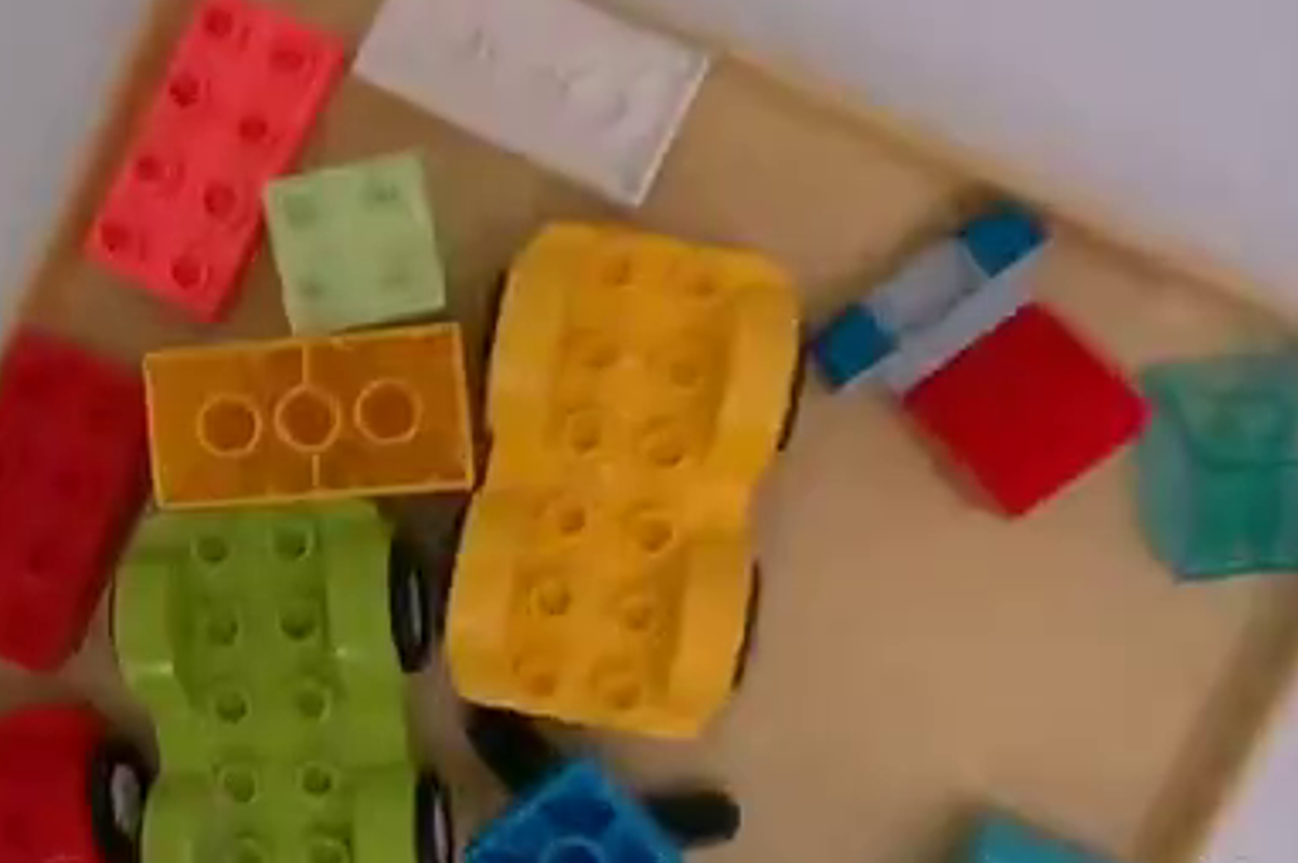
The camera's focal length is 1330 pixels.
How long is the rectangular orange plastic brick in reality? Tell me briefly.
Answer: Best guess, 0.06 m.
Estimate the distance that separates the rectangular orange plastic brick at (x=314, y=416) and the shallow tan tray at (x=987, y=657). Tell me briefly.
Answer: Just about 0.15 m.
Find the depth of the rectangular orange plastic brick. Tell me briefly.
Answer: 0.26 m, roughly.
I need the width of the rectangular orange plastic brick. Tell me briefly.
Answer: About 0.03 m, judging by the image.
